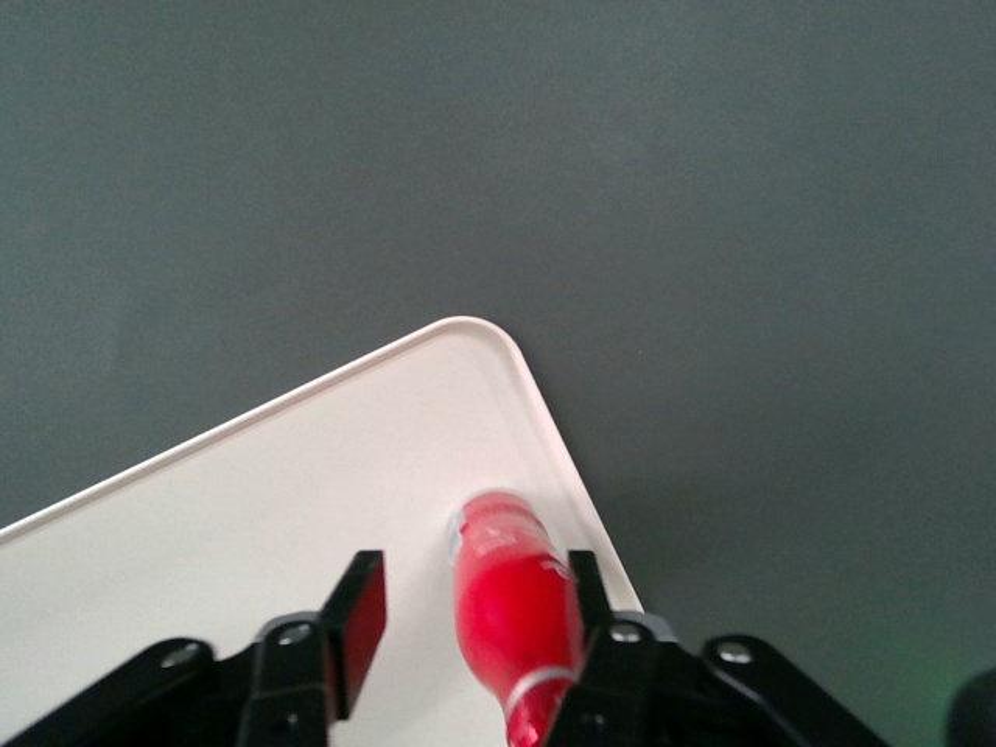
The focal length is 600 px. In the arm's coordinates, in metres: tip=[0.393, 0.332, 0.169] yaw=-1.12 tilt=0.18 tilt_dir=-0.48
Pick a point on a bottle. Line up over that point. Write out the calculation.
Bottle: at (506, 601)
Going straight down, the gripper lands at: (442, 465)
Offset right in the picture: about 0.014 m
Offset up in the picture: about -0.017 m
Picture right, in the arm's axes = (cos(yaw), sin(yaw)) = (cos(-1.12), sin(-1.12)) = (0.436, -0.900)
Picture up, in the arm's axes = (-sin(yaw), cos(yaw)) = (0.900, 0.436)
Move = offset right * picture right + offset up * picture up = 0.014 * (0.436, -0.900) + (-0.017) * (0.900, 0.436) = (-0.009, -0.020) m
Goal = tip + move = (0.393, 0.332) + (-0.009, -0.020) = (0.384, 0.312) m
Length of the move = sqrt((-0.009)^2 + (-0.020)^2) = 0.022 m
Lined up before moving (within 0.02 m)? 0.022 >= 0.02, so no
